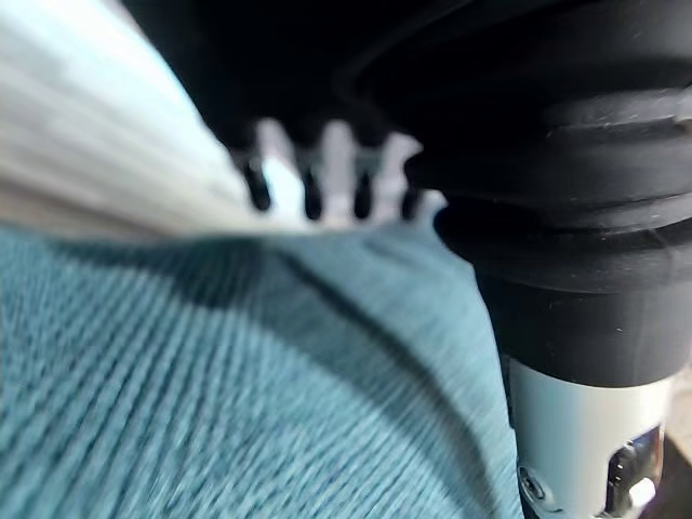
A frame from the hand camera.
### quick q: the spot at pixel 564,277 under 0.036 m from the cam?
Nope.

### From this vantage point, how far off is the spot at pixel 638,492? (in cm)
Approx. 9.7 cm.

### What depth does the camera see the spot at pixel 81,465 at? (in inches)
Approx. 3.1 in.

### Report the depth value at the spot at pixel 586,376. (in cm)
Approx. 8.5 cm.

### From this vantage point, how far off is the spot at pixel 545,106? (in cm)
Approx. 5.6 cm.

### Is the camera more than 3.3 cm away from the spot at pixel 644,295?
Yep.

